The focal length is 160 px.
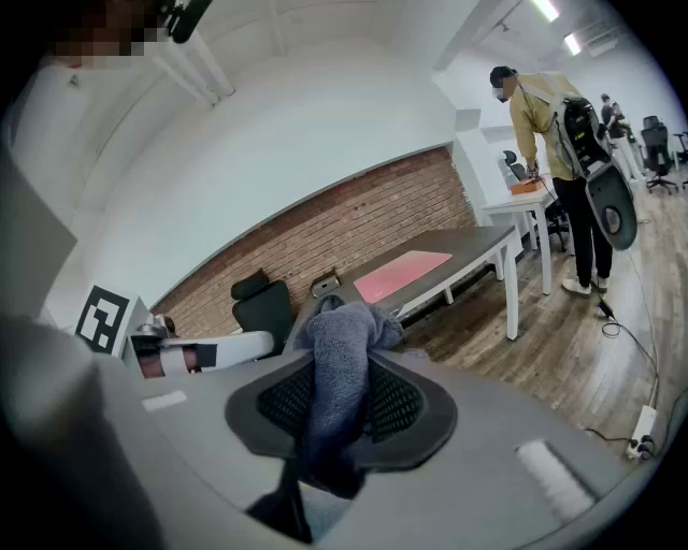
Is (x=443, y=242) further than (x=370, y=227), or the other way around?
(x=370, y=227)

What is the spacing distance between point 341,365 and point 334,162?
50.55 inches

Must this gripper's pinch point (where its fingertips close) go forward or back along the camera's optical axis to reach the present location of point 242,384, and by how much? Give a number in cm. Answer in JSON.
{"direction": "back", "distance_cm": 5.5}

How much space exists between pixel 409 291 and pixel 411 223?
36.99 inches

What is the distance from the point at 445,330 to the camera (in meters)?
1.169

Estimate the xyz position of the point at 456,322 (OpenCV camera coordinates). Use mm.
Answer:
(972, 463, 1167)

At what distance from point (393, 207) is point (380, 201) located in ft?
0.438

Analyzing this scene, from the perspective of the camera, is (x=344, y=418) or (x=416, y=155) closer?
(x=344, y=418)

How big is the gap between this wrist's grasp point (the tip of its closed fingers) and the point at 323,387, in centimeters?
2.9

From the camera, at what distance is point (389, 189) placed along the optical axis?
126.0cm

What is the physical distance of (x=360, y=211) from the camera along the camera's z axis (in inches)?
50.24

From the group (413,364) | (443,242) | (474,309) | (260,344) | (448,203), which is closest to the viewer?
(413,364)

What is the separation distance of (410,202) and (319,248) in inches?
34.66

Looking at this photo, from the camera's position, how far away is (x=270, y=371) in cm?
6.6

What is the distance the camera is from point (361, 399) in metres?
0.087

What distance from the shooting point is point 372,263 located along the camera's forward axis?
4.081 ft

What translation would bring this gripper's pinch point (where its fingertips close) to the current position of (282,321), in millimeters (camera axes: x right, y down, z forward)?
(-450, 355, 1052)

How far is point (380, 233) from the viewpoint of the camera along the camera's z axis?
4.328 ft

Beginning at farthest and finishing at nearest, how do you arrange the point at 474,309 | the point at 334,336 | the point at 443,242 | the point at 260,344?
the point at 474,309, the point at 443,242, the point at 260,344, the point at 334,336

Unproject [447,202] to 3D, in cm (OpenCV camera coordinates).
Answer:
(100.7, -63.0, 131.5)

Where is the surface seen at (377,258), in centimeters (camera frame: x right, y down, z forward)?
(29.4, -8.3, 130.0)

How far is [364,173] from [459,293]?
1479 mm

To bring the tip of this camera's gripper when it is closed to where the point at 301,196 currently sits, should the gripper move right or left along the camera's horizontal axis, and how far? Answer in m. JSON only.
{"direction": "left", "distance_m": 0.285}

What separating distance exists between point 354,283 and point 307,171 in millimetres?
866

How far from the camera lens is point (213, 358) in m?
0.104

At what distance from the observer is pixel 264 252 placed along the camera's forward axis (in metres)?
1.273

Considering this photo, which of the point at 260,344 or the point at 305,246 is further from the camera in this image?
the point at 305,246
